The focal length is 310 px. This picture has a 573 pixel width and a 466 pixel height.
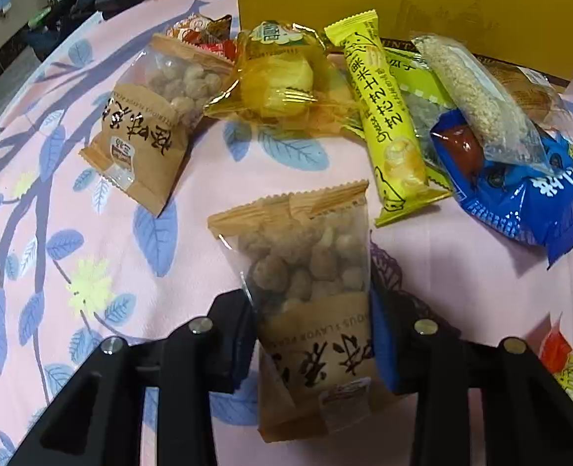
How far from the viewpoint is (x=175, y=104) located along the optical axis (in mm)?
140

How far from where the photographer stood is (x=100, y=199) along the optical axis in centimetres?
15.4

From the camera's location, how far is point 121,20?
23.6cm

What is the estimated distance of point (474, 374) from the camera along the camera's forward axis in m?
0.062

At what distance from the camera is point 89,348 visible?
0.118 m

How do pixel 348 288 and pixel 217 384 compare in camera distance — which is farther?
pixel 348 288

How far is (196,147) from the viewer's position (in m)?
0.165

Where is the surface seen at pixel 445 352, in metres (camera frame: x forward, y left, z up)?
(0.063, -0.038, -0.030)

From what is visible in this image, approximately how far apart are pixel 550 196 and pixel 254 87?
0.152m

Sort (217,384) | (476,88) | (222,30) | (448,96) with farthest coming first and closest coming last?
(222,30)
(448,96)
(476,88)
(217,384)

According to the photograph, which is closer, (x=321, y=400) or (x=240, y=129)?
(x=321, y=400)

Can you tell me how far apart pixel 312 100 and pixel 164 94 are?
7.9 cm

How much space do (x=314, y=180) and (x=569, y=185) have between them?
129 mm

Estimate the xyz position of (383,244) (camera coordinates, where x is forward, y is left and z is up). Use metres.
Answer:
(0.136, -0.045, -0.006)

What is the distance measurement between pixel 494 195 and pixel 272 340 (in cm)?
11.4

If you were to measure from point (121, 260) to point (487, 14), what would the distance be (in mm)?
288

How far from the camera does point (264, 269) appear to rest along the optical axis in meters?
0.094

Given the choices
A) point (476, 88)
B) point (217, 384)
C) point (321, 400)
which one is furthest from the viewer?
point (476, 88)

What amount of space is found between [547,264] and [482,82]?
4.25 inches

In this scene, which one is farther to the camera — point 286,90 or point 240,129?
point 240,129

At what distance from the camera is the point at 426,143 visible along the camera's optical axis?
0.146 m

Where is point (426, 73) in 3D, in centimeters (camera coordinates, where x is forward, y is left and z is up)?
(16.2, -9.1, 10.2)

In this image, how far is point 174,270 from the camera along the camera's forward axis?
5.31 inches
